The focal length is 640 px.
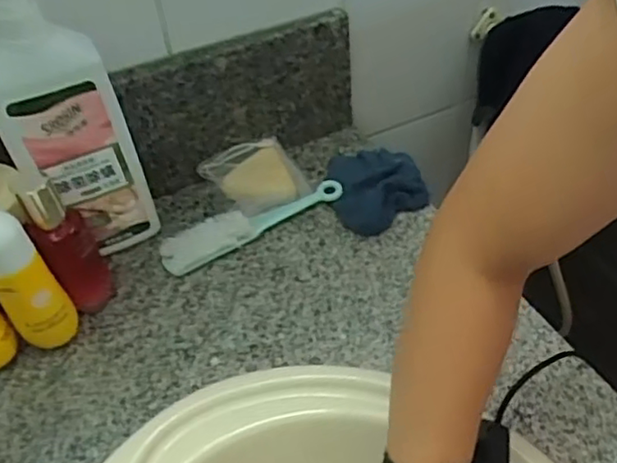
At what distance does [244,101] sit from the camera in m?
0.702

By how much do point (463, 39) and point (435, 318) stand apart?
577 millimetres

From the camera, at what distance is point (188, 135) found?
698 mm

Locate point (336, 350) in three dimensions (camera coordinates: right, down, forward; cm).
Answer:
(2.8, 11.2, 59.2)

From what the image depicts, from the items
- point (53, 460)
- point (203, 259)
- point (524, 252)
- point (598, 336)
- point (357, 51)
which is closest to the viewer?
point (524, 252)

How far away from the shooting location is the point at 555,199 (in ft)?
1.043

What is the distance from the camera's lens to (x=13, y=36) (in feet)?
1.696

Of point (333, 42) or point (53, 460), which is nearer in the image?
point (53, 460)

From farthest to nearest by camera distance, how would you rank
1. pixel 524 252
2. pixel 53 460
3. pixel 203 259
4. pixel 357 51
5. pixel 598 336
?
pixel 598 336 > pixel 357 51 > pixel 203 259 > pixel 53 460 > pixel 524 252

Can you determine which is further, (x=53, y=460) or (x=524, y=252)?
(x=53, y=460)

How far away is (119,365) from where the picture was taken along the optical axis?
1.955 ft

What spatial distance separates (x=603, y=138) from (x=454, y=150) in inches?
25.13

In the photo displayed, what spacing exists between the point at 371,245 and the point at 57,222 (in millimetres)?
297

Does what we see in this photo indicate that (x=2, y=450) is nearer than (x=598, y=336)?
Yes

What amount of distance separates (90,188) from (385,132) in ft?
1.317

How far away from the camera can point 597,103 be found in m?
0.284

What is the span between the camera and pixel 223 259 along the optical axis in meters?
0.668

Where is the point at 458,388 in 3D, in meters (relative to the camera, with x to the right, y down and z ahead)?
(0.096, 0.100, 0.391)

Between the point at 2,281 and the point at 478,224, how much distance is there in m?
0.377

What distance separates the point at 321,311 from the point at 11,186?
0.286 metres

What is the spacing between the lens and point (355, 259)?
663 mm

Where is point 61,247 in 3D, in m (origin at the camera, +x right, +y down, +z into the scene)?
(-0.209, 0.015, 0.579)

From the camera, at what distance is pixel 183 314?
628 mm
